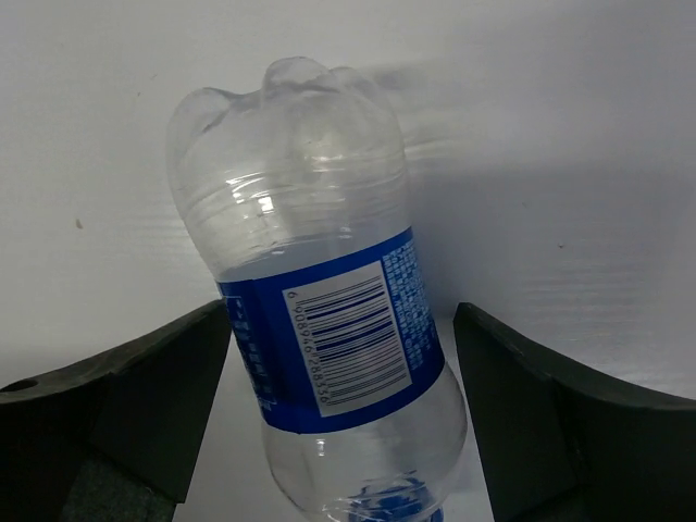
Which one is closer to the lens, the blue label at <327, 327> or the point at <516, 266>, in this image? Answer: the blue label at <327, 327>
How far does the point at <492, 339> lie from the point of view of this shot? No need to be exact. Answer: 0.11 m
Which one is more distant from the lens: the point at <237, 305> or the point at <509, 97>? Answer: the point at <509, 97>
